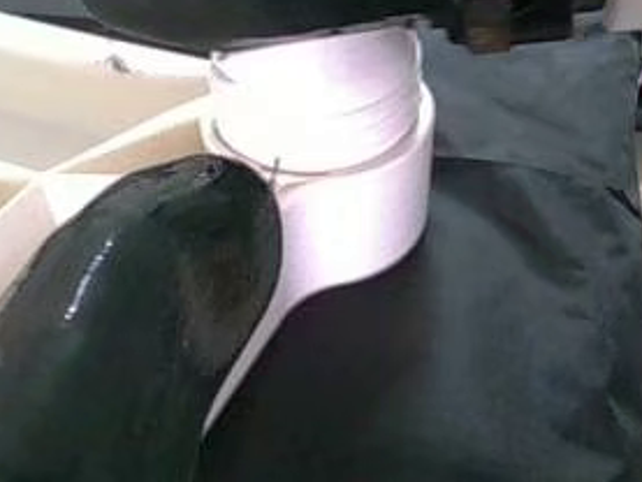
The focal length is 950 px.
which farther point (x=492, y=369) vs point (x=179, y=177): point (x=492, y=369)
foreground pick, point (x=207, y=135) vs point (x=140, y=300): point (x=140, y=300)
camera range to point (x=135, y=33) (centimetres): 18.8
